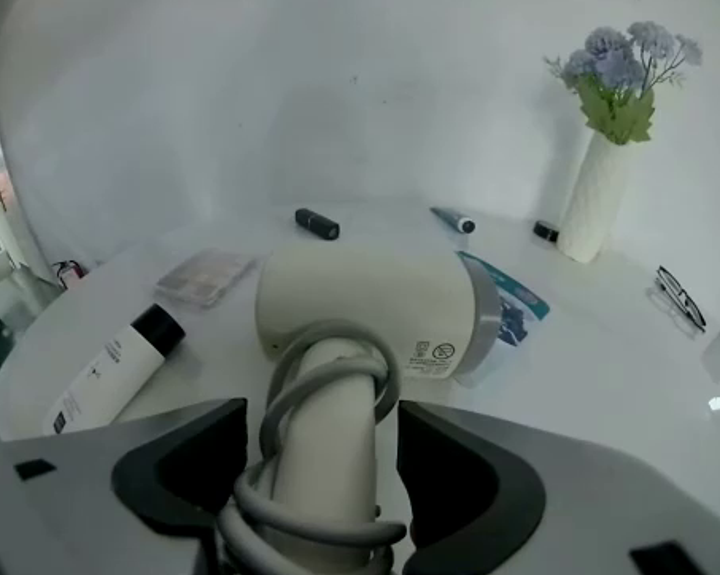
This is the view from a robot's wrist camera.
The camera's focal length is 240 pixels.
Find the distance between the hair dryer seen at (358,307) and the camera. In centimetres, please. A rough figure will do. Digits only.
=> 10
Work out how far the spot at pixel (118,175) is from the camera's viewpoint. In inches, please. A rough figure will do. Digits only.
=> 19
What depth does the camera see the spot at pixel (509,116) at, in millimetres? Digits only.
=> 338
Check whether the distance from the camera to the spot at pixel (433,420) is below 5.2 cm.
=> No
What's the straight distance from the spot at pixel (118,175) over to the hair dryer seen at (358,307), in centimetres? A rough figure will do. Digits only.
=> 91
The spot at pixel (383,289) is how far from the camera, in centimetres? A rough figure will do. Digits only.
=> 10
